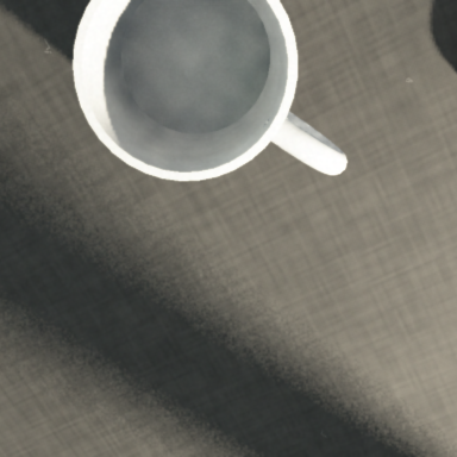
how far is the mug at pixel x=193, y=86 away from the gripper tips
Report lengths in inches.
approx 7.3 in
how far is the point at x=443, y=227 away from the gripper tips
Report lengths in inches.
approx 8.7 in
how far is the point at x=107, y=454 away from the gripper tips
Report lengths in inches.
approx 10.8 in
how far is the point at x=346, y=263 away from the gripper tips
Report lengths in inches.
approx 8.1 in
